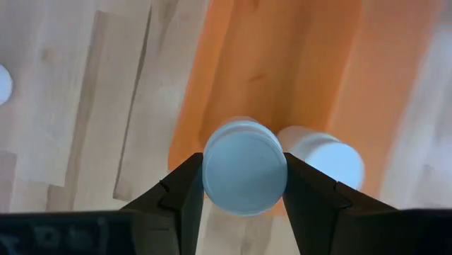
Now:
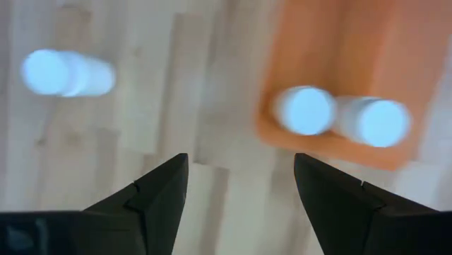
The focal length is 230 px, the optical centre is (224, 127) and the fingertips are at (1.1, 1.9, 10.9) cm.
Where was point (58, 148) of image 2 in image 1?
out of view
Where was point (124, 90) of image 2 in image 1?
[26, 103]
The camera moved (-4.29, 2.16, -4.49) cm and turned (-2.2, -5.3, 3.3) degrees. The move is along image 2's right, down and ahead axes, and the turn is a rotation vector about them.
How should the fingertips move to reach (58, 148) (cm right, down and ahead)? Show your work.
In image 1: out of view, so can't triangulate
Depth ≈ 27.2 cm
Right of the camera ≈ -19.8 cm
Down from the camera ≈ 2.6 cm
From the fingertips = (right, down, depth) − fingertips = (-19.8, 2.6, 27.2) − (1.1, 1.9, 10.9) = (-20.9, 0.7, 16.3) cm
If I closed now, would that point be between the fingertips? no
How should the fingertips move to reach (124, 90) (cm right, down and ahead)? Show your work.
In image 1: (26, 103)
Lens distortion: small
Corrected for the turn = (26, 103) rotated by (2.2, 5.3, -3.3) degrees = (59, 106)
Shift in x = 59 − 124 = -65 px
Pixels from centre = 59 − 224 = -165 px
Depth = (focal length × move right − pixels from centre × move ahead) / shift = (230 × (-4.29) − (-165) × (-4.49)) / (-65) = (-986.7 − 740.85) / (-65) = -1727.55 / (-65) = 26.6 cm
Right of the camera = (x − centre x) × depth / focal length = (124 − 224) × 26.6 / 230 = -11.6 cm
Down from the camera = (y − centre y) × depth / focal length = (90 − 127) × 26.6 / 230 = -4.3 cm
From the fingertips = (right, down, depth) − fingertips = (-11.6, -4.3, 26.6) − (1.1, 1.9, 10.9) = (-12.7, -6.2, 15.7) cm
If I closed now, would that point be between the fingertips? no
